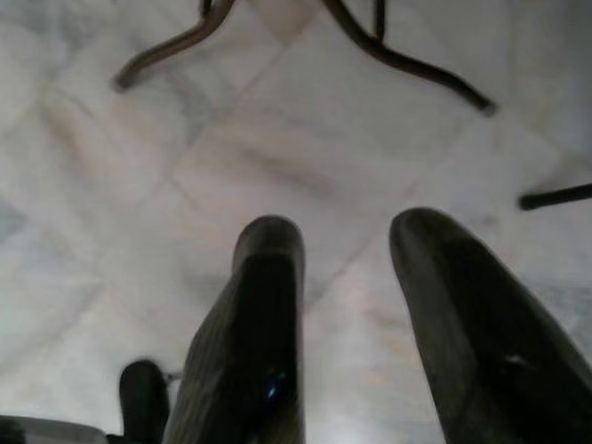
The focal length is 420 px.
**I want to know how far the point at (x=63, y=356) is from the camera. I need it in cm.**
65.4 centimetres

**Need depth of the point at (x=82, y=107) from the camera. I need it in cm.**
72.7 centimetres

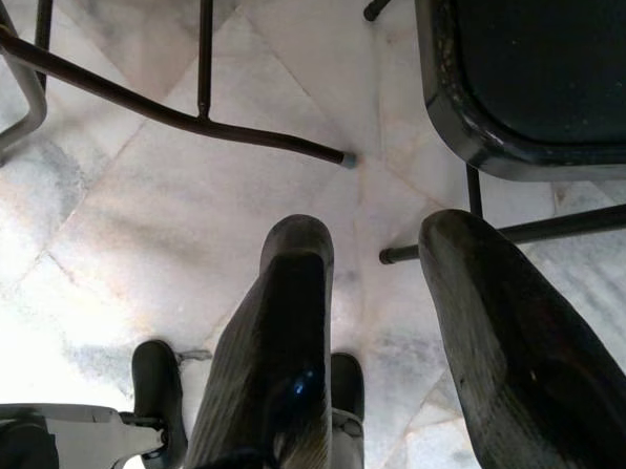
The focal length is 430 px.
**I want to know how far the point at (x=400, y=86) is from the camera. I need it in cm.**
69.6 centimetres

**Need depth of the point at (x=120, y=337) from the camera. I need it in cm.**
68.0 centimetres

